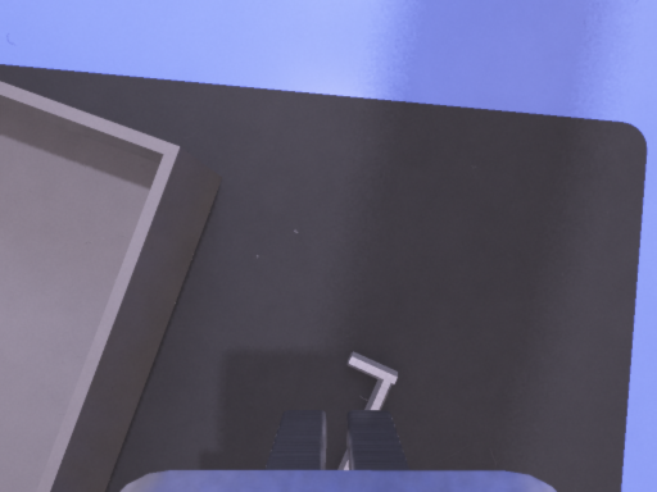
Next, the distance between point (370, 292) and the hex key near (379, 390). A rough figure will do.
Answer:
4 centimeters
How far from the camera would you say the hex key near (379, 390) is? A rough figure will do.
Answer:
16 centimeters
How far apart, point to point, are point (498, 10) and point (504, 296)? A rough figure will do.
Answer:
12 centimeters
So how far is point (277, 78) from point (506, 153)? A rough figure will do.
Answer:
10 centimeters
